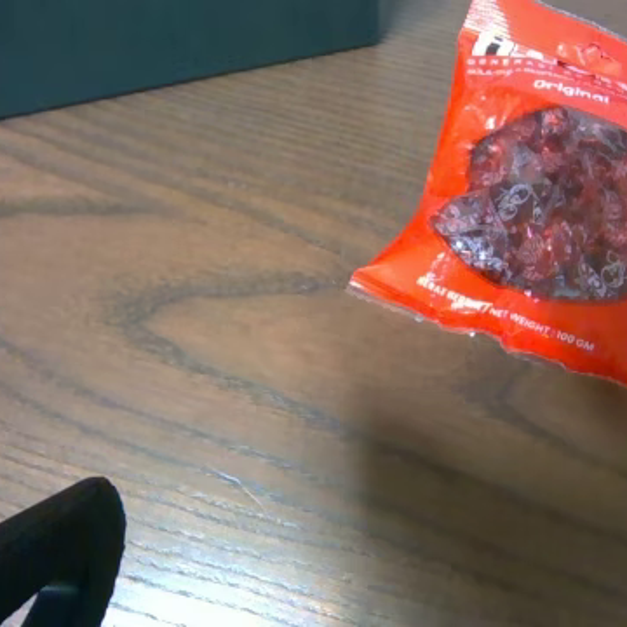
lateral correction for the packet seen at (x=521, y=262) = Right
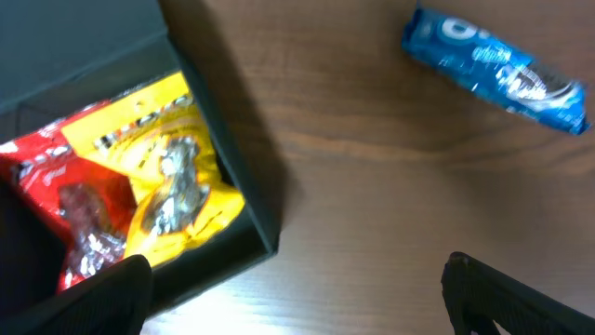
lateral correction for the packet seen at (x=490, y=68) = Right
